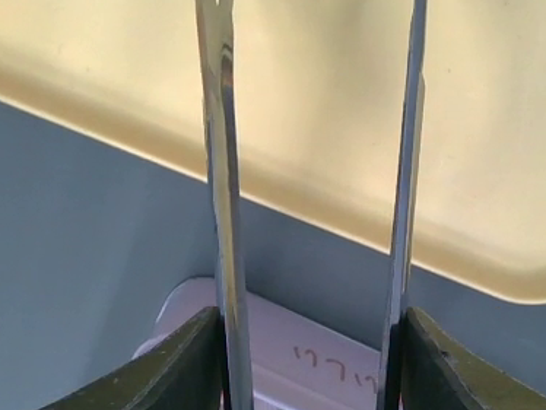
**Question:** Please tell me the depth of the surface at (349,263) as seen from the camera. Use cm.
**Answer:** 23.7cm

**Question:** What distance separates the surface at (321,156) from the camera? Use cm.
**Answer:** 22.1cm

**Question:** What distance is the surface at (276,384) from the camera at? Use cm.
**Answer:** 20.5cm

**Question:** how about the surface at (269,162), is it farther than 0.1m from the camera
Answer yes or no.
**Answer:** Yes

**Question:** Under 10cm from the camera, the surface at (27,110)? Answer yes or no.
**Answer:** No

